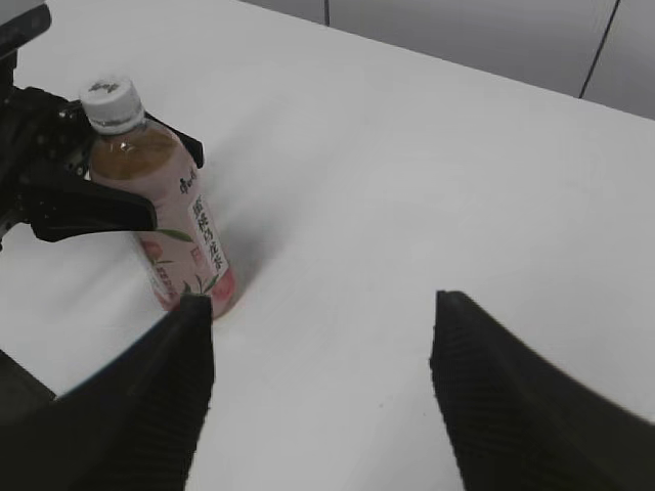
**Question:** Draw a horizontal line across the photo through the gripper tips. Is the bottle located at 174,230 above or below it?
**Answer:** above

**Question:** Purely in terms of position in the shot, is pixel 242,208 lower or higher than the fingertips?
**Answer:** higher

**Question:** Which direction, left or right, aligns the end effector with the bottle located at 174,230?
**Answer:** left

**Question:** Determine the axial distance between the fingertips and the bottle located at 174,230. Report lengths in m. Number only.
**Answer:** 0.21

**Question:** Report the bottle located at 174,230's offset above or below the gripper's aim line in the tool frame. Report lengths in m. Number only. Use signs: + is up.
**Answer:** -0.07

